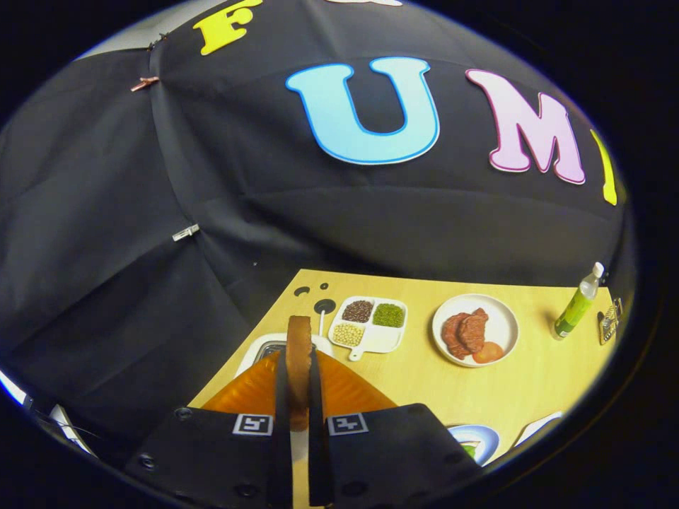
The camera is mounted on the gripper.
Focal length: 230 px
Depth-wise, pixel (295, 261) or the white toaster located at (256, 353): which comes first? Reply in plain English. Comparing pixel (295, 261) and the white toaster located at (256, 353), the smaller distance from the camera belongs to the white toaster located at (256, 353).
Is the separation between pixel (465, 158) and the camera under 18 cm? No.
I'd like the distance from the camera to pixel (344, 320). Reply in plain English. Pixel (344, 320) is at a depth of 49.1 cm.
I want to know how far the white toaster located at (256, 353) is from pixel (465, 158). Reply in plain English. Straight-line distance, the white toaster located at (256, 353) to pixel (465, 158): 57.2 cm.
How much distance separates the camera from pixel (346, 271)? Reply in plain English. The scene depth at pixel (346, 271) is 73.1 cm.
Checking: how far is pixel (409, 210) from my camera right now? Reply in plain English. Pixel (409, 210) has a depth from the camera of 53.5 cm.
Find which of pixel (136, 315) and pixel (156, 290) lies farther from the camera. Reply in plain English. Of the two, pixel (136, 315) and pixel (156, 290), the farther is pixel (156, 290).
